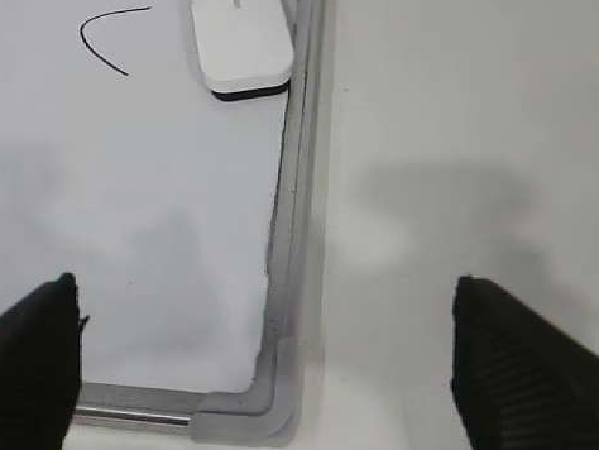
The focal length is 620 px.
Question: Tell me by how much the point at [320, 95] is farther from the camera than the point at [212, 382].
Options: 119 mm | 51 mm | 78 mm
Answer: 119 mm

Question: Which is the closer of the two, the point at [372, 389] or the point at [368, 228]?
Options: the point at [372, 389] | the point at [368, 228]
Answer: the point at [372, 389]

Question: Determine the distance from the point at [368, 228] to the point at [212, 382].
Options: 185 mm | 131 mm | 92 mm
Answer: 131 mm

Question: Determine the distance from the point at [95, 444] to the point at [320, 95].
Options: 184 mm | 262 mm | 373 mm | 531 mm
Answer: 262 mm

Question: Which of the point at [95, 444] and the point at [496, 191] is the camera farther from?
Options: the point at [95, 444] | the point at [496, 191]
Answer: the point at [496, 191]

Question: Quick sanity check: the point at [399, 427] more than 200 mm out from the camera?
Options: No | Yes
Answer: Yes

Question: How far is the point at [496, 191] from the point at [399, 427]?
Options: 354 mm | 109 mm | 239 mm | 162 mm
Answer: 162 mm

